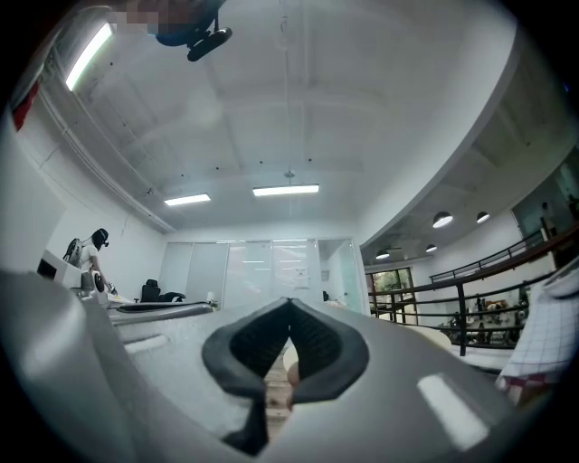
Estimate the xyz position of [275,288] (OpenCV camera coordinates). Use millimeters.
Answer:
(-324, 1265, 2852)

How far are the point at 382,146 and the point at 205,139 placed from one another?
11.163ft

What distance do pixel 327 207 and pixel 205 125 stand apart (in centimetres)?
341.0

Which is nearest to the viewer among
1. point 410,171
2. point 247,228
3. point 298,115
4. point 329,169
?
point 410,171

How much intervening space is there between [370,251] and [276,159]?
16.523ft

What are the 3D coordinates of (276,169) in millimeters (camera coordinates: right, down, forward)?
(-313, -1378, 2914)

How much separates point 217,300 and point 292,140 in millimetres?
3816

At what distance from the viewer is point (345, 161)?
279.2cm

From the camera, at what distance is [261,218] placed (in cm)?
361.6

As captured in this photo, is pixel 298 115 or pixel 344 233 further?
pixel 344 233

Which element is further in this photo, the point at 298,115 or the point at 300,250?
the point at 300,250

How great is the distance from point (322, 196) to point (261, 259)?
91.03 inches

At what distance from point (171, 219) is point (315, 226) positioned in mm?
4678

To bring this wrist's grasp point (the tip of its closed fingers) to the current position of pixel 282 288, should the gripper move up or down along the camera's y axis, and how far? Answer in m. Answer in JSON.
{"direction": "down", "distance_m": 1.228}

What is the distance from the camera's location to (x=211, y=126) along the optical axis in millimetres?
1972

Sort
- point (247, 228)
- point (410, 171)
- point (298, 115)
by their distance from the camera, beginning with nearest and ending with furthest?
point (410, 171)
point (298, 115)
point (247, 228)

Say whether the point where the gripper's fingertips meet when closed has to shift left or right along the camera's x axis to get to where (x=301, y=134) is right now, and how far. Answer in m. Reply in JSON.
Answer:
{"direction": "right", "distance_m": 0.226}

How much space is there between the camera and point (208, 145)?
2.308 m

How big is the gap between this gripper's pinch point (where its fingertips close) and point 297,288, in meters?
3.003

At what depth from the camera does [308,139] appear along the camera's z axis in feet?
7.824

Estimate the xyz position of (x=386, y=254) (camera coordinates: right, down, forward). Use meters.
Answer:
(3.791, 0.945, 4.669)

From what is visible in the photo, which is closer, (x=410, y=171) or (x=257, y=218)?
(x=410, y=171)

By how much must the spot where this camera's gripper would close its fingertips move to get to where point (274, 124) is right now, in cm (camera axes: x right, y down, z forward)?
(-27.6, -197.6, 198.5)

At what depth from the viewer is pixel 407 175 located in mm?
1559

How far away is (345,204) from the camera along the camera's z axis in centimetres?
368.1

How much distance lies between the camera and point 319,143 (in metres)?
2.446

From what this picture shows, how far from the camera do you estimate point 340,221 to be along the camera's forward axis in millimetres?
3488
